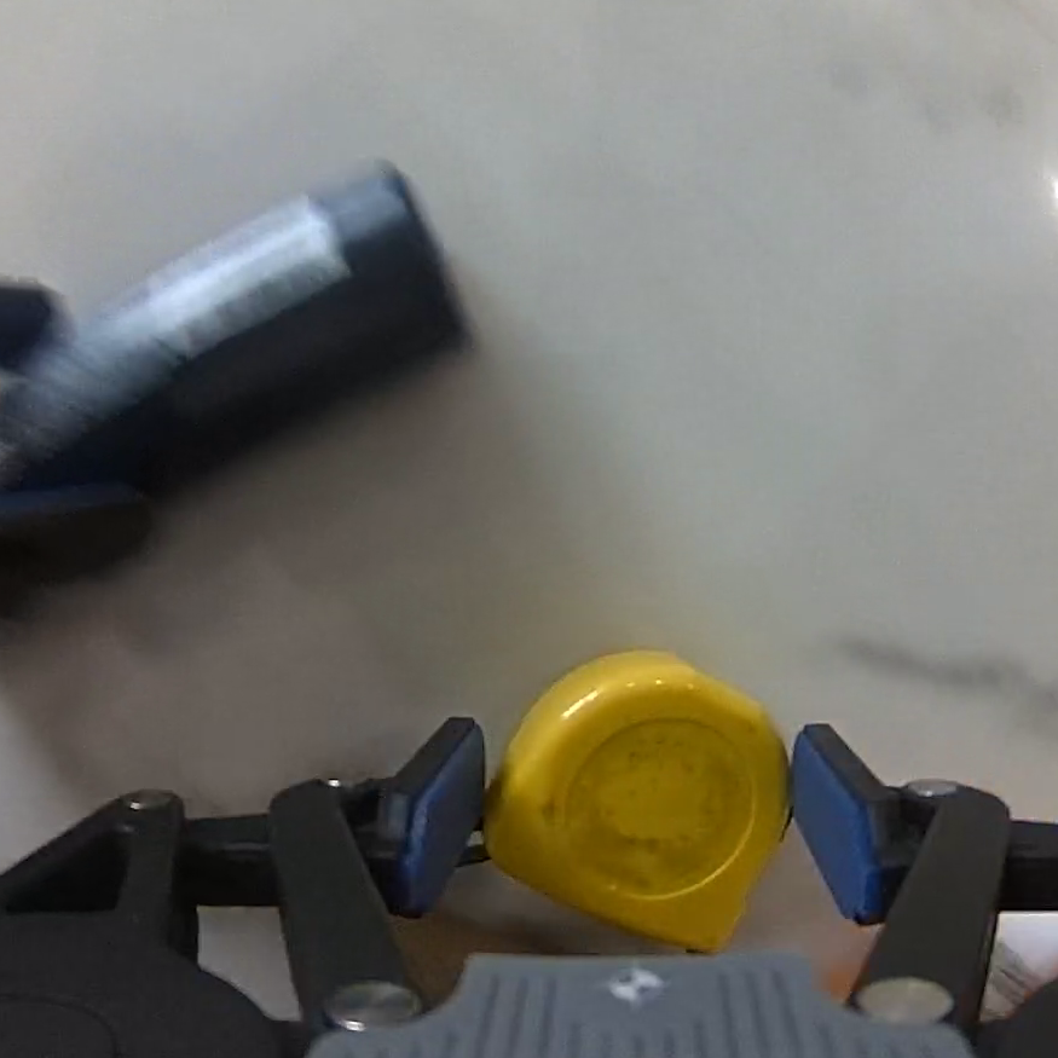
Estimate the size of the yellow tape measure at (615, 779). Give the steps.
Physical size ≈ 4.4 cm
Endpoints: (517, 727), (769, 862)
Size in the image = √((769 - 517)² + (862 - 727)²) = 286 px
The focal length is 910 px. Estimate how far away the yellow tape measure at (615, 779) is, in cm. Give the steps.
Depth = focal length · physical size / size in the image = 910 · 4.4 / 286 = 14.0 cm
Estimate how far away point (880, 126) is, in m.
0.147
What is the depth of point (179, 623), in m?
0.167
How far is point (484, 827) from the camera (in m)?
0.131
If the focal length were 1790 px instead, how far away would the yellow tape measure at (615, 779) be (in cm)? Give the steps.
Depth = focal length · physical size / size in the image = 1790 · 4.4 / 286 = 27.5 cm
